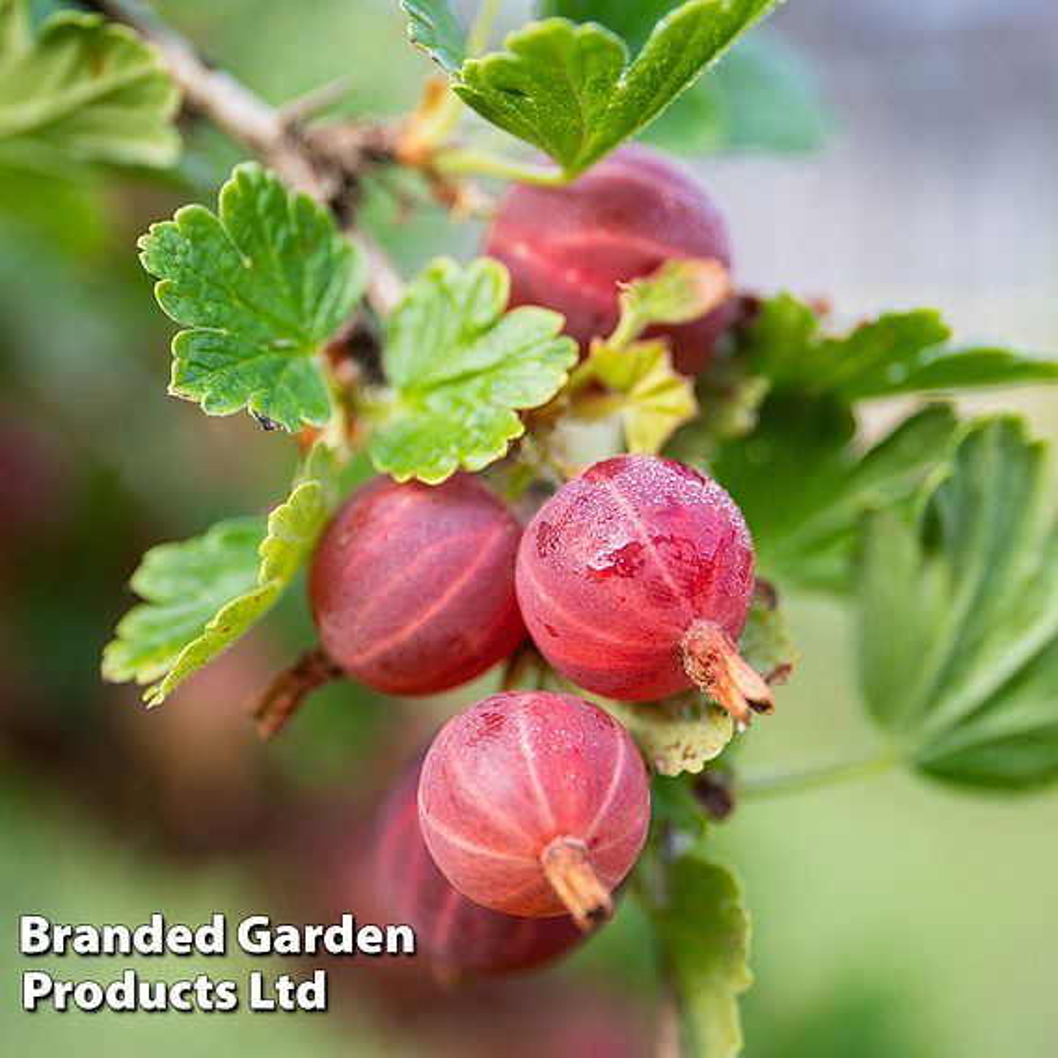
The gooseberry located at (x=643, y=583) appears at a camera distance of 154mm.
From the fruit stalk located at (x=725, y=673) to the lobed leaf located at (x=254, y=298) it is 54mm.
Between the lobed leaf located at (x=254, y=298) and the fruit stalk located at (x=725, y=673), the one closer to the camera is the fruit stalk.
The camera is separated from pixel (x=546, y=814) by 151mm.
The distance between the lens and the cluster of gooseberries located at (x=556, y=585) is 156mm.
